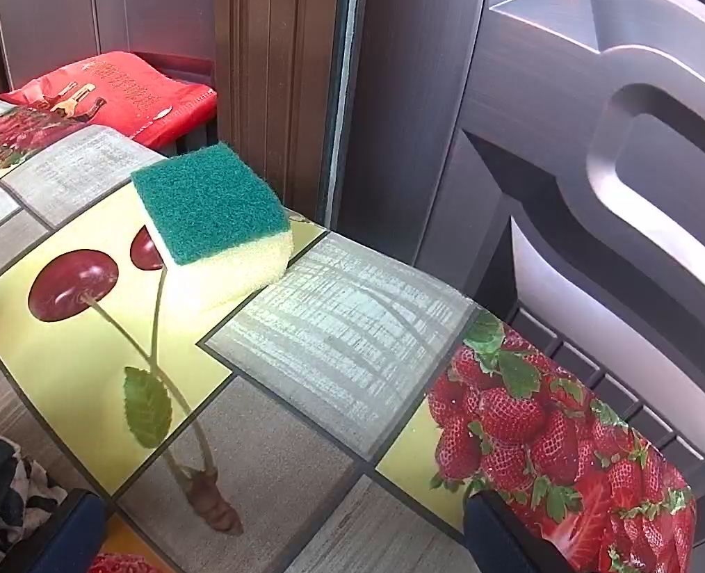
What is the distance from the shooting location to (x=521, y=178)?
356 millimetres

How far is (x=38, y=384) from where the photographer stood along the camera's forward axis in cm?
11.2

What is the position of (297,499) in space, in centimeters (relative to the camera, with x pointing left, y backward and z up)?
(1.4, -10.2, -5.6)

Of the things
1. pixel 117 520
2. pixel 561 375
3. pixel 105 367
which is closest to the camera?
pixel 117 520

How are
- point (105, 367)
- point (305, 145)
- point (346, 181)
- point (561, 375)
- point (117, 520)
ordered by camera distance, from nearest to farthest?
point (117, 520), point (105, 367), point (561, 375), point (305, 145), point (346, 181)

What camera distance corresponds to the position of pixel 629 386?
0.369m

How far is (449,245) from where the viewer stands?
1.457ft

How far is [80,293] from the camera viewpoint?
5.55 inches

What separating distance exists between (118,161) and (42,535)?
0.198m

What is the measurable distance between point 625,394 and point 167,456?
1.445 ft

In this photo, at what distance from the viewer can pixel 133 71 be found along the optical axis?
1.758 feet

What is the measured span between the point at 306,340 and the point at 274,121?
239 millimetres

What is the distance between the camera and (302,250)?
0.166m

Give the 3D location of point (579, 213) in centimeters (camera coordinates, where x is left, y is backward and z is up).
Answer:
(-19.9, -33.7, 7.1)

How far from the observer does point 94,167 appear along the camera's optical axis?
19.8cm

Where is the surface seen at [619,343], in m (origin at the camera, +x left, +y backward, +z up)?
(-0.266, -0.362, -0.041)

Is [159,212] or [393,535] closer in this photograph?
[393,535]

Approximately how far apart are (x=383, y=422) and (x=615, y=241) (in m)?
0.314

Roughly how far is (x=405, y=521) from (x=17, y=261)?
18.7 cm

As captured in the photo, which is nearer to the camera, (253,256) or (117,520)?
(117,520)

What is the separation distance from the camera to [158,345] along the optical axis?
0.129 meters

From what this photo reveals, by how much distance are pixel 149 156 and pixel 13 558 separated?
0.677ft

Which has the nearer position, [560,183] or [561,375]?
[561,375]
